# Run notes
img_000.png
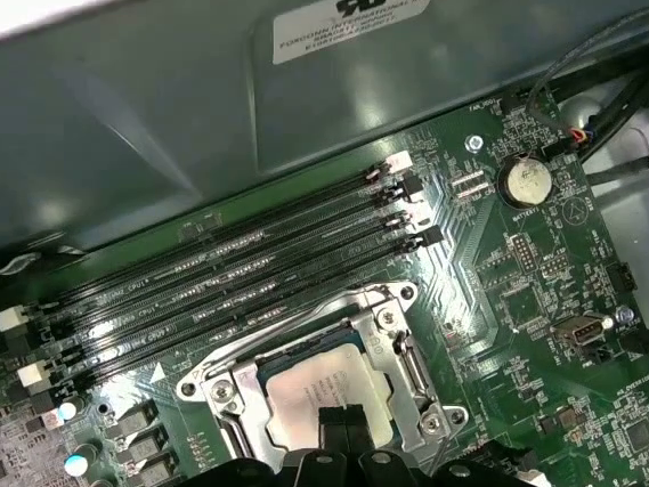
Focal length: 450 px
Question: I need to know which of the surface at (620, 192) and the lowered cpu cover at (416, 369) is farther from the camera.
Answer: the surface at (620, 192)

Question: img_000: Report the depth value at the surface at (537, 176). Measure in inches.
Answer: around 7.5 inches

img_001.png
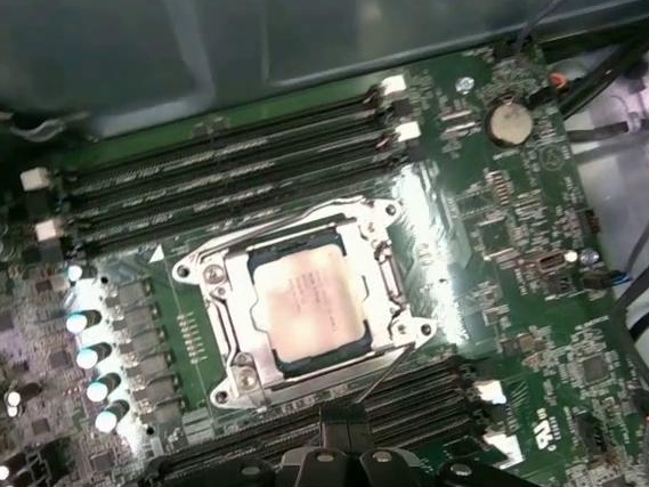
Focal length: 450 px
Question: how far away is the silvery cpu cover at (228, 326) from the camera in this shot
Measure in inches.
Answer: around 7.4 inches

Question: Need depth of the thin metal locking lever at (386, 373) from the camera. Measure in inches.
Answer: around 7.9 inches

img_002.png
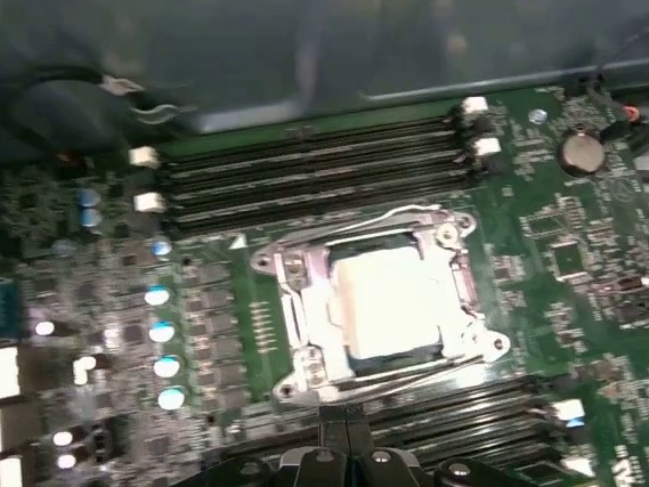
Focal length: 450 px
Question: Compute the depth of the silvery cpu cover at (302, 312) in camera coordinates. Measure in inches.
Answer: around 7.5 inches

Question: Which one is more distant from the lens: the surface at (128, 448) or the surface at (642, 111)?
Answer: the surface at (642, 111)

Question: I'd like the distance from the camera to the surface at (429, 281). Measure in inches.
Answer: around 7.7 inches

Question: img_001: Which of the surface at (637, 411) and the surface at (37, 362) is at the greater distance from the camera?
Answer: the surface at (637, 411)

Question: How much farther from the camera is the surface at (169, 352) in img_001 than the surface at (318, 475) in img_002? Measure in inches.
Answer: 3.6 inches

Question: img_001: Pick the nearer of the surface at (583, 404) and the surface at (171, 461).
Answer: the surface at (171, 461)

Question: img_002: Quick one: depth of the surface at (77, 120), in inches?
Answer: around 6.9 inches

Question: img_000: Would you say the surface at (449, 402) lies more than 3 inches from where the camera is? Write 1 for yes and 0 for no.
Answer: 1

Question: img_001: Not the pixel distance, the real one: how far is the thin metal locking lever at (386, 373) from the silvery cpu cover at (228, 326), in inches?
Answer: around 2.8 inches

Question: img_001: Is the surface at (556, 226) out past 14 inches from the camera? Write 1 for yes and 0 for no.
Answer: 0

